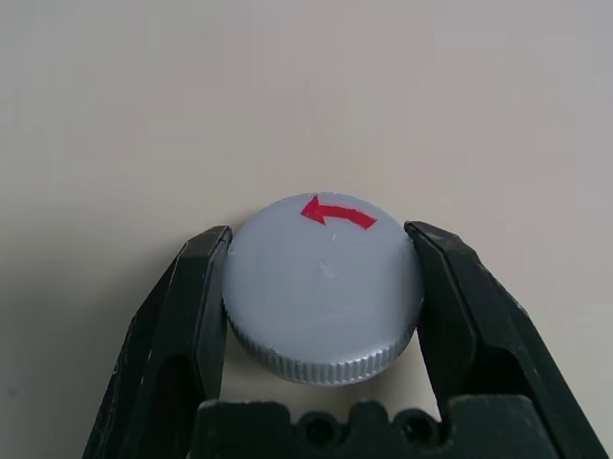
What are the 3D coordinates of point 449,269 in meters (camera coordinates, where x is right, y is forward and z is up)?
(0.030, 0.095, -0.009)

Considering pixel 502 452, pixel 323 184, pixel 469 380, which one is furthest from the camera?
pixel 323 184

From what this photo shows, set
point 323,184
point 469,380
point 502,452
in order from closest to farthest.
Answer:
point 502,452 → point 469,380 → point 323,184

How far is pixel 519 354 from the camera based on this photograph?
0.075 meters

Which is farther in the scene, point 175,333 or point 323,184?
point 323,184

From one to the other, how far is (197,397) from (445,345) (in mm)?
50

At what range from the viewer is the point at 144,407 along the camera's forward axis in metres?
0.067

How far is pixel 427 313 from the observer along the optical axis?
0.102 meters

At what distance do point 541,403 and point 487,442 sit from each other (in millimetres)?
15

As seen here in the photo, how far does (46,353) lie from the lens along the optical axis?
113mm

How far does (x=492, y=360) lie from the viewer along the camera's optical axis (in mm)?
78

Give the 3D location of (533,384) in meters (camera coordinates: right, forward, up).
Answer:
(0.035, 0.070, -0.024)

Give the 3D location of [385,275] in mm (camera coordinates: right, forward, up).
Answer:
(18, 104, -11)

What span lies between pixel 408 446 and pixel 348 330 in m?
0.039

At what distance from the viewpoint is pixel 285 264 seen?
4.11 inches

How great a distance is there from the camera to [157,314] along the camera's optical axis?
83 millimetres

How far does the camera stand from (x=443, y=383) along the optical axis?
0.093 meters

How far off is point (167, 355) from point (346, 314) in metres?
0.040

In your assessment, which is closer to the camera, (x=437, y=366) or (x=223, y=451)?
(x=223, y=451)

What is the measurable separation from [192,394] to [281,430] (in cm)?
2.8

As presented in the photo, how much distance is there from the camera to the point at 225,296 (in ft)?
0.334

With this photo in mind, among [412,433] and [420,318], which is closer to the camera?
[412,433]
